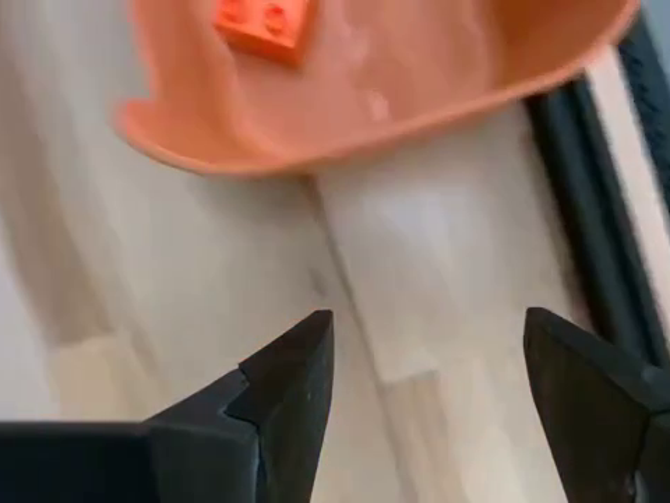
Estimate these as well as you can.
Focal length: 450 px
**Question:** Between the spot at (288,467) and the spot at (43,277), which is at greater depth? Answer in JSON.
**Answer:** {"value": "spot at (43,277)"}

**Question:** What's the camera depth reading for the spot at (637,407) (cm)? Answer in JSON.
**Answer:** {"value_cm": 5.8}

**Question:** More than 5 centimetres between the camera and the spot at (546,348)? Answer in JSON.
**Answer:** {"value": true}

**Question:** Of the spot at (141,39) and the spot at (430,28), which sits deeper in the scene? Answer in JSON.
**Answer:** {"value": "spot at (430,28)"}

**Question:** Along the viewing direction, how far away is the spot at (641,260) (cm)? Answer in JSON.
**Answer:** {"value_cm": 17.0}

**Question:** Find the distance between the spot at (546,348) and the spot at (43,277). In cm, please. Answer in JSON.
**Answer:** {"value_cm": 20.0}

